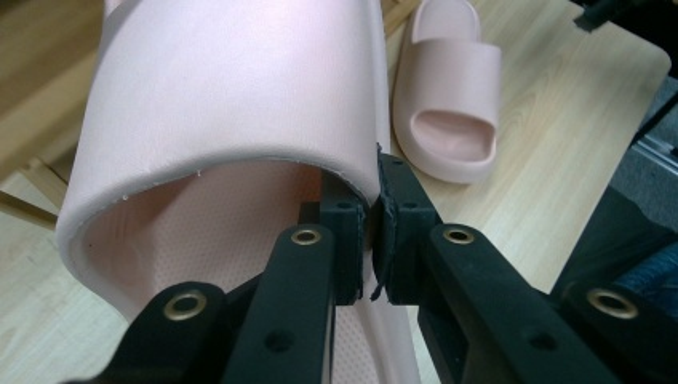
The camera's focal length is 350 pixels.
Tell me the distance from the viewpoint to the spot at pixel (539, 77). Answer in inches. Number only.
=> 16.8
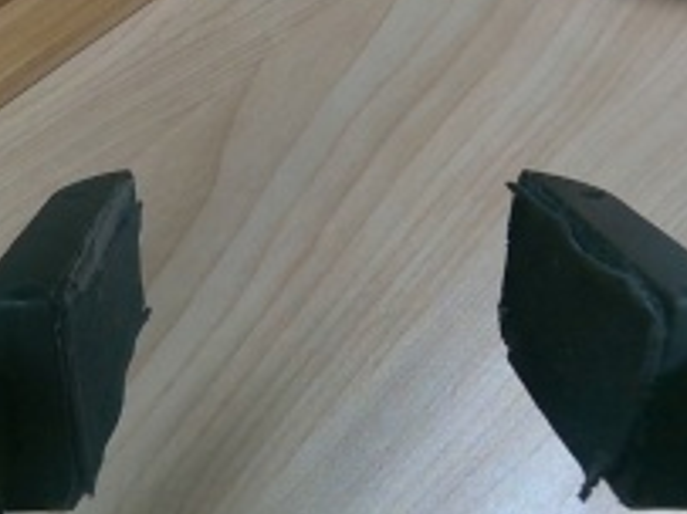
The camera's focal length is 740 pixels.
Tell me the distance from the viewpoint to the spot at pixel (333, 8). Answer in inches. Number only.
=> 9.2
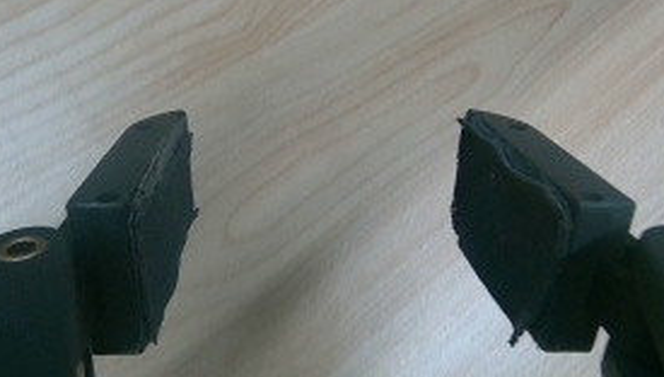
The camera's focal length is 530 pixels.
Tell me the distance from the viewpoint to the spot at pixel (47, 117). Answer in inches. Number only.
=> 6.0
